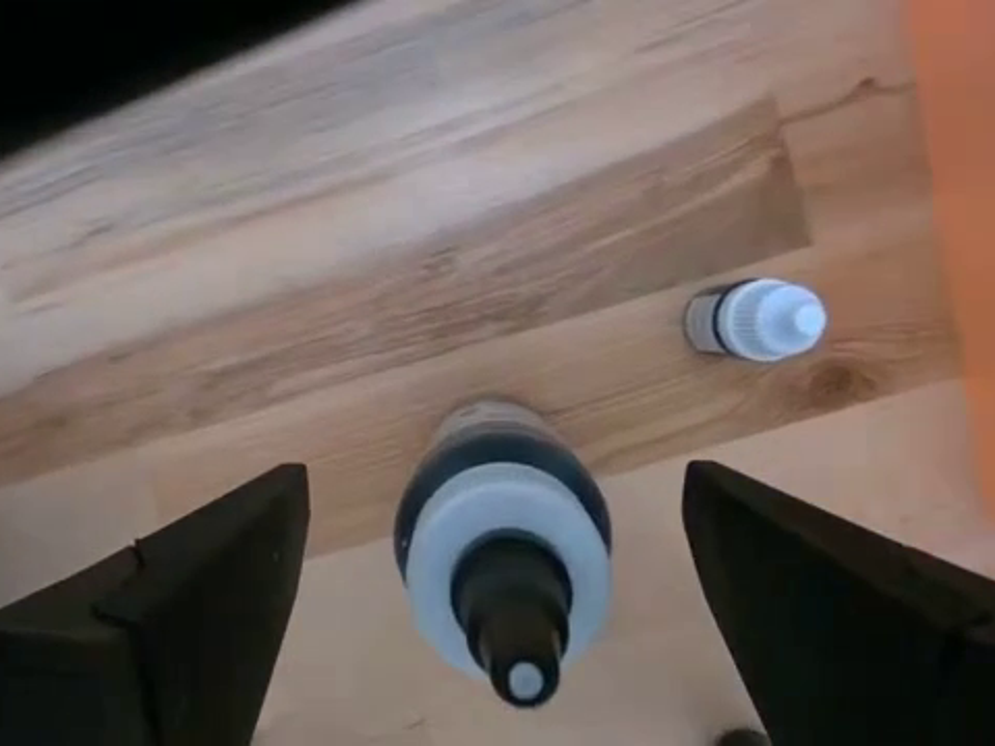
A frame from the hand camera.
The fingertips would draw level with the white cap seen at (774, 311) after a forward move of 0.036 m.
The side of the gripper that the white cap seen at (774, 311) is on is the right.
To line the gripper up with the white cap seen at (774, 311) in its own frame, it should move 0.058 m right and 0.022 m up.
